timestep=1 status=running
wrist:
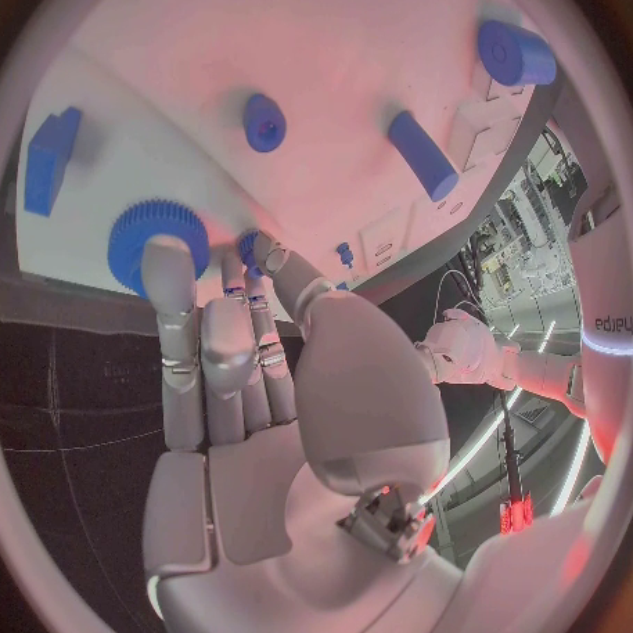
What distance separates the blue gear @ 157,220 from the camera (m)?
0.063
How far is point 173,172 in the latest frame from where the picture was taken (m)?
0.059
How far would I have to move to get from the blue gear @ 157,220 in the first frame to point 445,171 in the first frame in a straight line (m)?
0.132
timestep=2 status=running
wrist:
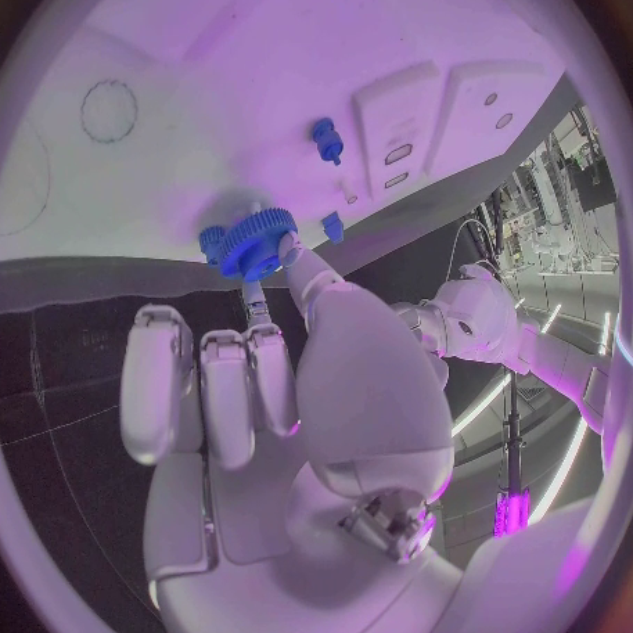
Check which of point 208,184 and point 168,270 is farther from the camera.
point 168,270
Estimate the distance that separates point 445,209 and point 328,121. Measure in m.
0.399
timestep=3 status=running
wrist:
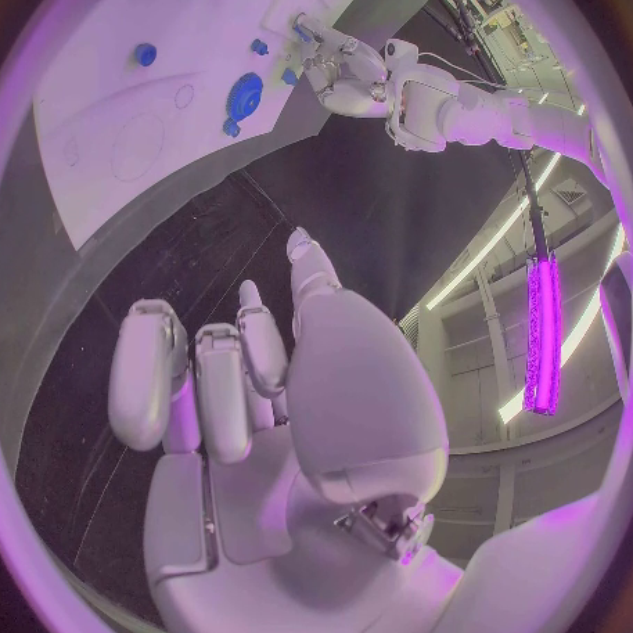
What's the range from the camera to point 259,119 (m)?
0.260
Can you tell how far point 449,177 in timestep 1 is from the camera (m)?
0.064
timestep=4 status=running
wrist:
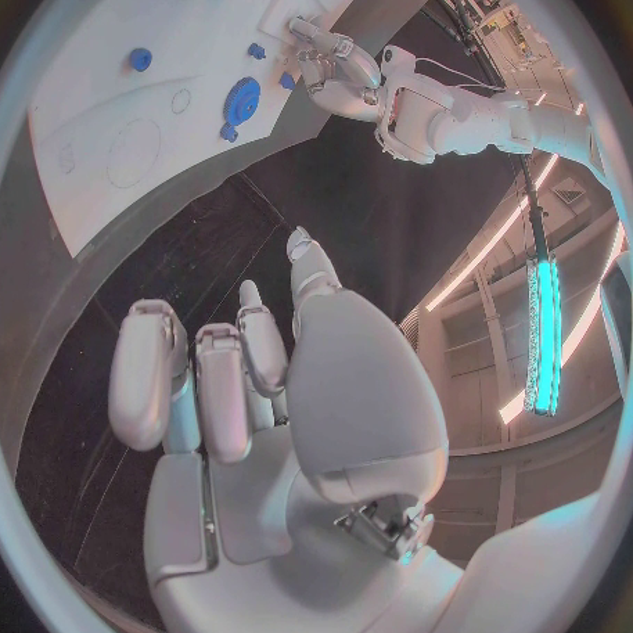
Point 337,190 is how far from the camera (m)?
0.919
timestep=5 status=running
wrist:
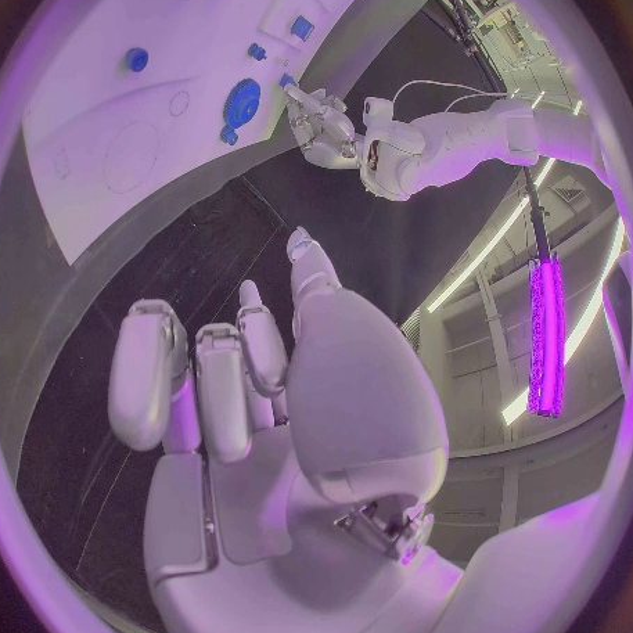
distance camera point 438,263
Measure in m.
1.107
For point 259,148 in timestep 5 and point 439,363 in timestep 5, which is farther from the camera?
point 439,363 in timestep 5
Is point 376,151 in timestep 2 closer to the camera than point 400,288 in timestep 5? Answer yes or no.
yes
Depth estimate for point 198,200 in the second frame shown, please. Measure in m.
0.092
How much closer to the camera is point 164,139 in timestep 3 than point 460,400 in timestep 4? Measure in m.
1.828
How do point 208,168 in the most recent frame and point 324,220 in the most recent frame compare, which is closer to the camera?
point 208,168 in the most recent frame
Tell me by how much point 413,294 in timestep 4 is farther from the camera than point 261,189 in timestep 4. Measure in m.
0.380
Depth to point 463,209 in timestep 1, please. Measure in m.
0.226
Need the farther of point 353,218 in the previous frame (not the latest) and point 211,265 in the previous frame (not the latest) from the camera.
point 353,218 in the previous frame (not the latest)
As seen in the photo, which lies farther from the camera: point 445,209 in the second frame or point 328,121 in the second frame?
point 445,209 in the second frame
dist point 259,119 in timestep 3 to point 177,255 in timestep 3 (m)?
0.582
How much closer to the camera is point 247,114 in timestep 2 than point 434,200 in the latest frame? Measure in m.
0.814
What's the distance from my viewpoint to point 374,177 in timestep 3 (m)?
0.865
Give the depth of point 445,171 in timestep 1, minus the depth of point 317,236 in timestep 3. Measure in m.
-1.011
